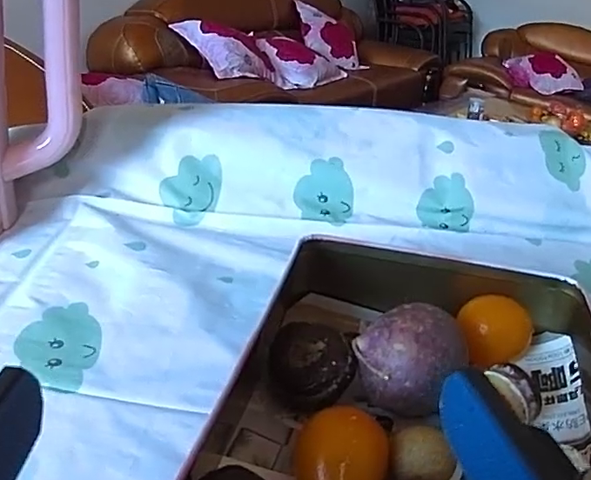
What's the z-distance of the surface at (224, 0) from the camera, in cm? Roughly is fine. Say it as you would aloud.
two hundred sixty-one centimetres
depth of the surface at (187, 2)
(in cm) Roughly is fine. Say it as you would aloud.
two hundred forty-three centimetres
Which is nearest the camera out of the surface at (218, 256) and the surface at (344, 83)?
the surface at (218, 256)
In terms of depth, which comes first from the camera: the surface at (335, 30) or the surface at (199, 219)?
the surface at (199, 219)
